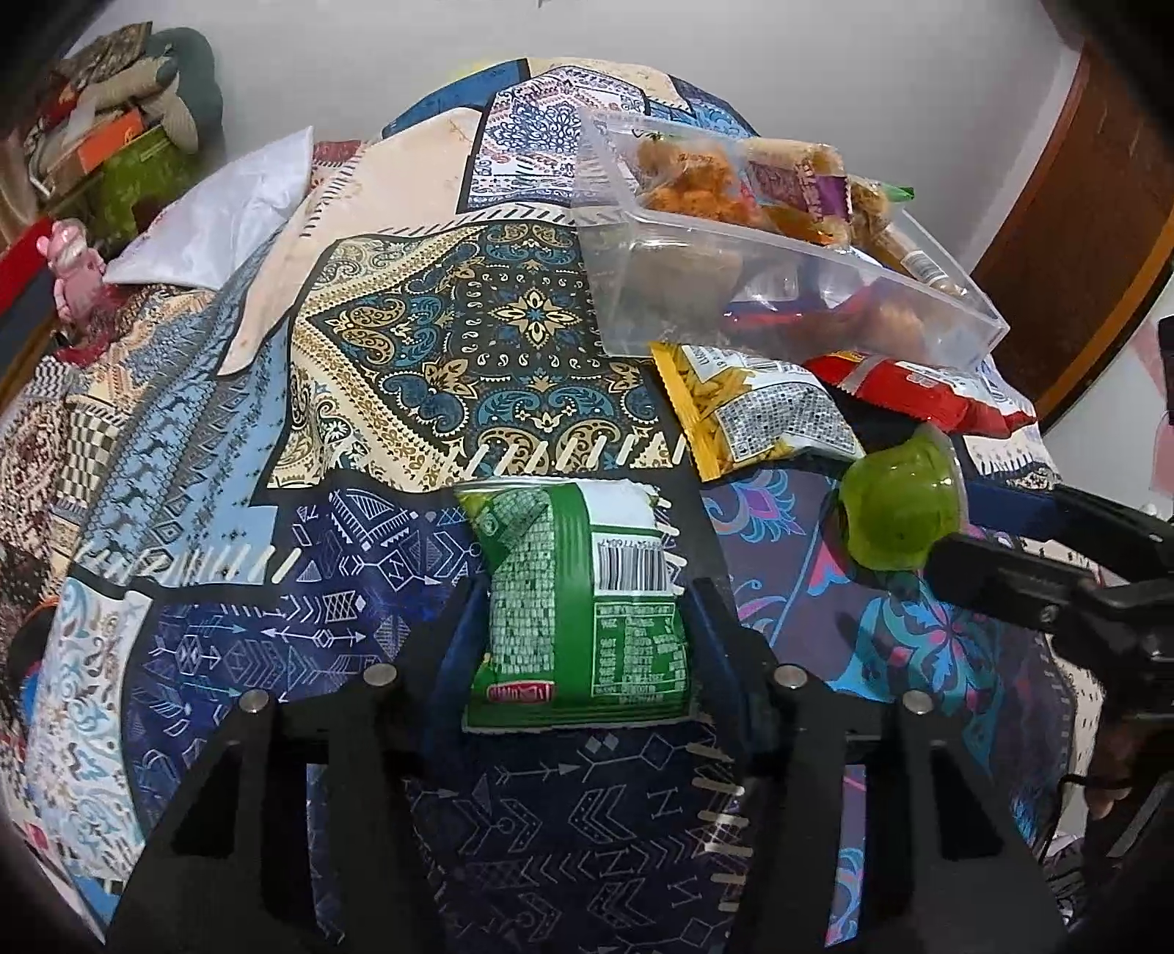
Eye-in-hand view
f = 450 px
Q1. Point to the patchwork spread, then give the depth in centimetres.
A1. x=469, y=344, 17.7 cm

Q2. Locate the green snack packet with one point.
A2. x=579, y=601

